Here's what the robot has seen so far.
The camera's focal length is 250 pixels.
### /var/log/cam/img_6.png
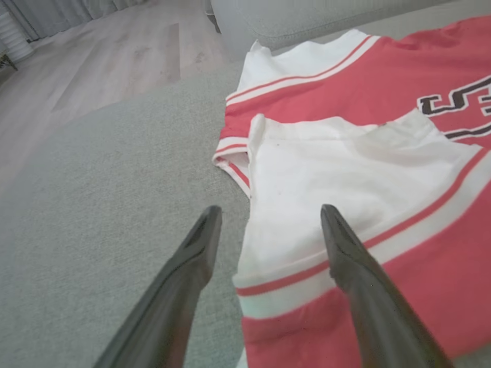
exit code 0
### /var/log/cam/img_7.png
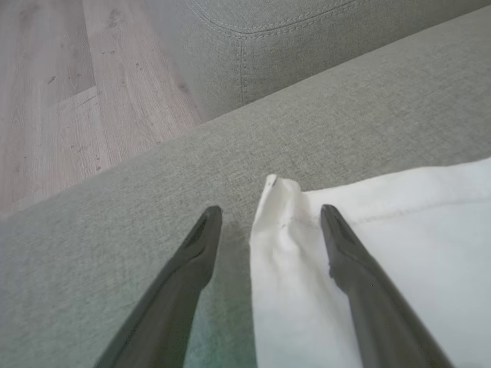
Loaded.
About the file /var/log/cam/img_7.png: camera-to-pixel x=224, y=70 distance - 27.4 centimetres
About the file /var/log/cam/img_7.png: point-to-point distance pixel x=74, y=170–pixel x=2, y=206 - 20.0 centimetres
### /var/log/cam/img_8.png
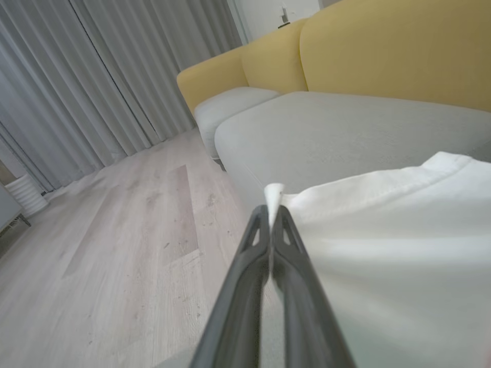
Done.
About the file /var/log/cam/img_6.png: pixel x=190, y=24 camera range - 187.3 centimetres
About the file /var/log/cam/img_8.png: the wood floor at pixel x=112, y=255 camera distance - 129.5 centimetres
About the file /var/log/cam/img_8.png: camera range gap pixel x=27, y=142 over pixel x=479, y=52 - 247.4 centimetres
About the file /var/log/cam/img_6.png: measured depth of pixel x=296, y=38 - 46.4 centimetres
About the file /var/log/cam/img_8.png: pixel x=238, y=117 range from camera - 126.0 centimetres
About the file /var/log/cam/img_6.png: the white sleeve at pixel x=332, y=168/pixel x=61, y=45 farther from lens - Pixel x=61, y=45
